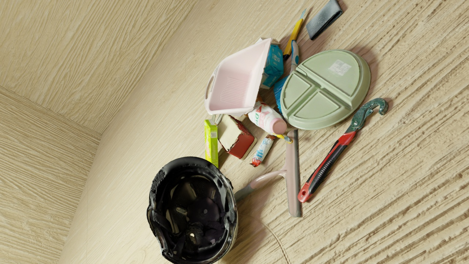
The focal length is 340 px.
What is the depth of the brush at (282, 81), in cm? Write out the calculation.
Edge pixels: (296, 43), (276, 103)
Real span across the view ≈ 18.5 cm
Span in pixels = √((296 - 276)² + (103 - 43)²) = 63 px
Distance from the camera = focal length × real span / span in pixels = 340 × 18.5 / 63 = 99.8 cm
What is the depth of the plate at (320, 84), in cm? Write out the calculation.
Edge pixels: (281, 90), (368, 90)
Real span across the view ≈ 21.0 cm
Span in pixels = 368 - 281 = 87 px
Distance from the camera = focal length × real span / span in pixels = 340 × 21.0 / 87 = 82.1 cm
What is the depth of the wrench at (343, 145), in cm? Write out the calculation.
Edge pixels: (384, 99), (297, 197)
Real span across the view ≈ 27.7 cm
Span in pixels = √((384 - 297)² + (197 - 99)²) = 131 px
Distance from the camera = focal length × real span / span in pixels = 340 × 27.7 / 131 = 71.9 cm
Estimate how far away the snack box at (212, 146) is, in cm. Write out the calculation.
Edge pixels: (210, 120), (212, 163)
Real span across the view ≈ 14.4 cm
Span in pixels = √((212 - 210)² + (163 - 120)²) = 43 px
Distance from the camera = focal length × real span / span in pixels = 340 × 14.4 / 43 = 113.9 cm
